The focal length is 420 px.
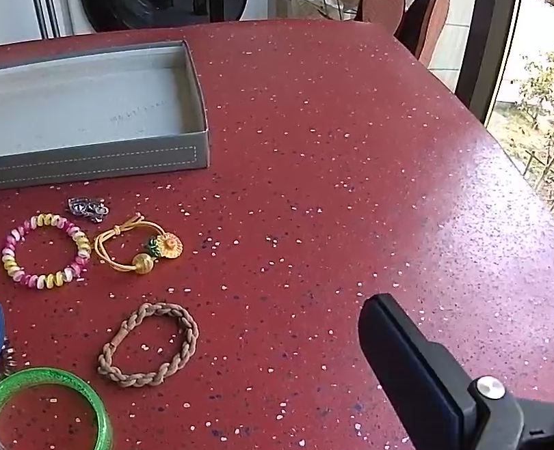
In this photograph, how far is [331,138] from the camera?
39.4 centimetres

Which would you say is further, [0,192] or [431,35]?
[431,35]

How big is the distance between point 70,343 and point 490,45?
3.570ft

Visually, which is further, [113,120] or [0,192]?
[113,120]

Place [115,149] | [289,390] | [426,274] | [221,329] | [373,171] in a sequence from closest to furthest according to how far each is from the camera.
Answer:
[289,390] < [221,329] < [426,274] < [115,149] < [373,171]

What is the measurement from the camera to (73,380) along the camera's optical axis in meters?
0.198

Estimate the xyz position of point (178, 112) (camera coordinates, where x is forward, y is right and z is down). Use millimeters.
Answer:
(402, -96, -113)

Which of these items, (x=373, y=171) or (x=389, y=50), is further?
(x=389, y=50)

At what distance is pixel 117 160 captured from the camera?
0.318 meters

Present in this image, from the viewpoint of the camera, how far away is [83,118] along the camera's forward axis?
38.3cm

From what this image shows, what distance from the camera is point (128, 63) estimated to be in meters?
0.458

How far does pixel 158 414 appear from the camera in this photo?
20.3 centimetres

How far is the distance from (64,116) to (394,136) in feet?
1.112

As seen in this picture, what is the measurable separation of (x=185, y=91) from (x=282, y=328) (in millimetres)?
296

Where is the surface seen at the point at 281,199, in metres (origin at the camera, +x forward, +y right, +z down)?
(0.330, 0.004, -0.020)

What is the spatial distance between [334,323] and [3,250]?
23.2 cm

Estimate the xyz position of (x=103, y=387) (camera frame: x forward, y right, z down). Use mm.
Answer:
(208, -91, 94)

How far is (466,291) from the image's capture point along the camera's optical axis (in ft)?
0.913

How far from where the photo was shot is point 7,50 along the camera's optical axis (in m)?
0.524

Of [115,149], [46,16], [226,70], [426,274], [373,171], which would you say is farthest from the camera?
[46,16]

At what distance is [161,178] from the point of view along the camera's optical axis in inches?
13.16

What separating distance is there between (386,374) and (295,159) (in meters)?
0.283

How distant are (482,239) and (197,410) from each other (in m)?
0.247
